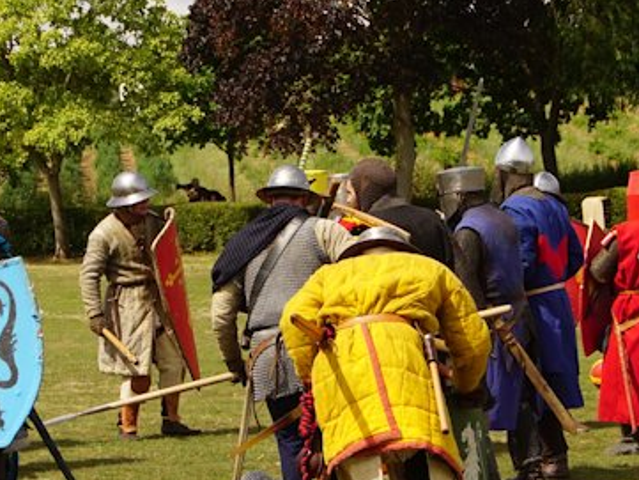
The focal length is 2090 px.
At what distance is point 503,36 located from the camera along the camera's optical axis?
143ft

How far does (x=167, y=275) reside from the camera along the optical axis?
14.9 m

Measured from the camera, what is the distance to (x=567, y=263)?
12325 millimetres

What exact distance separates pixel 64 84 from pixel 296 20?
50.3ft

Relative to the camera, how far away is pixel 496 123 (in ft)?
169

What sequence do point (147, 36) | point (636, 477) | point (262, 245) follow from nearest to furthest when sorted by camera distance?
point (262, 245) → point (636, 477) → point (147, 36)

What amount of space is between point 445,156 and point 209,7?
51.9 ft

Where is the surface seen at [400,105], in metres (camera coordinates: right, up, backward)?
(1.77, 2.93, -45.53)

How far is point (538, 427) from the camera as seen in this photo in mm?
11800

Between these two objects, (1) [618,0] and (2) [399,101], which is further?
(2) [399,101]

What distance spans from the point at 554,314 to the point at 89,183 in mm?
52996

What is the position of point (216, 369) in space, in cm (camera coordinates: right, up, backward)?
(-99, -124, -2006)

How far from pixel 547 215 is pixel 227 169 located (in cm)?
5273

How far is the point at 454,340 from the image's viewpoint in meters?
8.13

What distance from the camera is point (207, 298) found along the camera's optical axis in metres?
31.7

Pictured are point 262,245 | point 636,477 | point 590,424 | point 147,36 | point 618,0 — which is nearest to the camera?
point 262,245

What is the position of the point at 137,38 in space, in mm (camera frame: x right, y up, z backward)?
(-5072, 5614, -58237)

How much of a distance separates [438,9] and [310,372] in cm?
3598

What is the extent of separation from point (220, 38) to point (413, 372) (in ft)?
123

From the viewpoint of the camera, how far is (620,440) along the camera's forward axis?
1360cm

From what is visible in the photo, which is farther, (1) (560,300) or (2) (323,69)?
(2) (323,69)

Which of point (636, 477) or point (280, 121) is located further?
point (280, 121)

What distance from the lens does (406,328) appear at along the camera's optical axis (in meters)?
7.99
